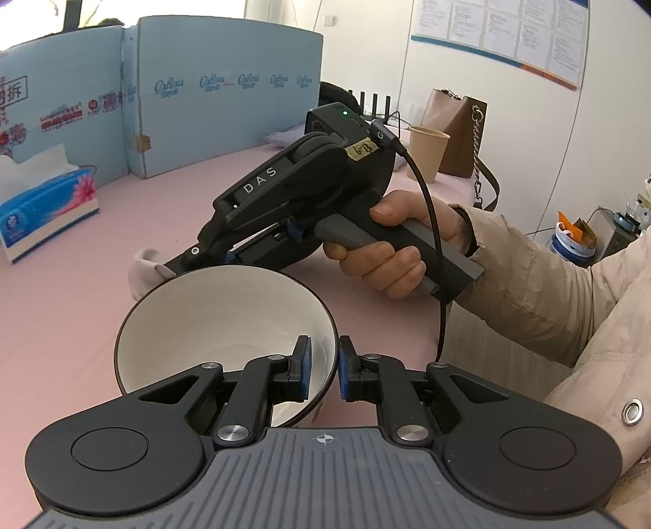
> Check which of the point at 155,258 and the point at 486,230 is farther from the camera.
The point at 486,230.
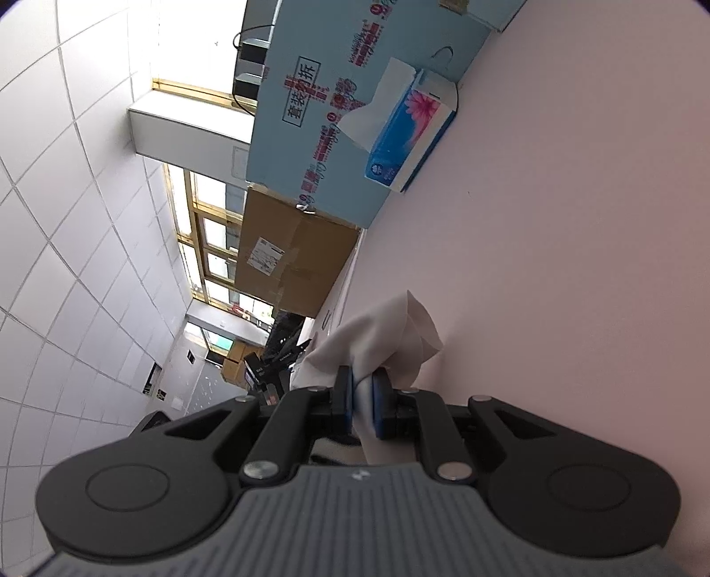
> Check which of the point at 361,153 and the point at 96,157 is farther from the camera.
The point at 96,157.
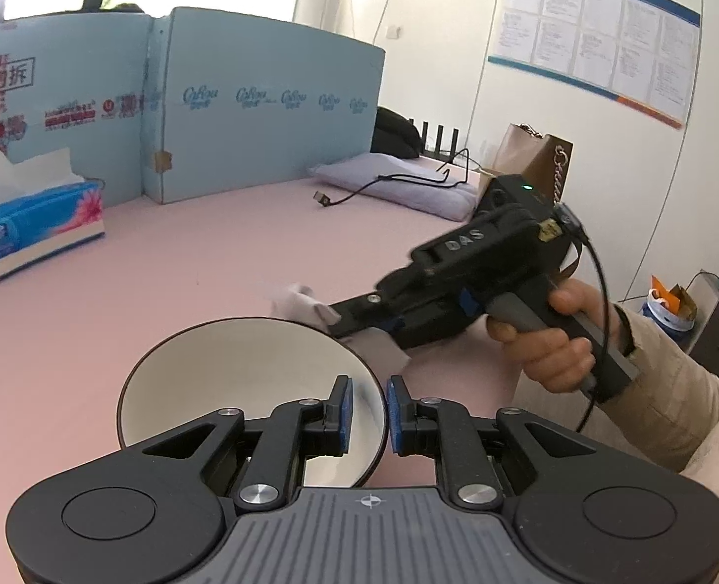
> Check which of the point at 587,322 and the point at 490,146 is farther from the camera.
The point at 490,146.
